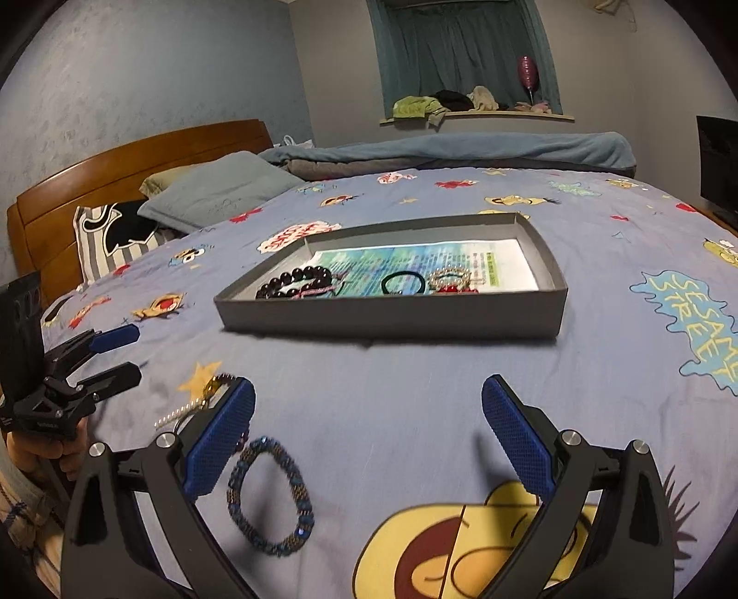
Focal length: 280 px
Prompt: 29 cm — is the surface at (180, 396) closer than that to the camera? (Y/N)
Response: Y.

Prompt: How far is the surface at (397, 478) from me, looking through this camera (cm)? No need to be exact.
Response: Around 11 cm.

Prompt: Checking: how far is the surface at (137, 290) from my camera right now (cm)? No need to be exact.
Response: It's 47 cm away.

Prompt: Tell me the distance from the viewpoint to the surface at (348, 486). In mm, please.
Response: I'd estimate 111 mm.

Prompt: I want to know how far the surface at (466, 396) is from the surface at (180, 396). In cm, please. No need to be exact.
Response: Somewhere around 21 cm.

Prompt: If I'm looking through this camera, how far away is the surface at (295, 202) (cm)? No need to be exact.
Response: I'd estimate 85 cm.

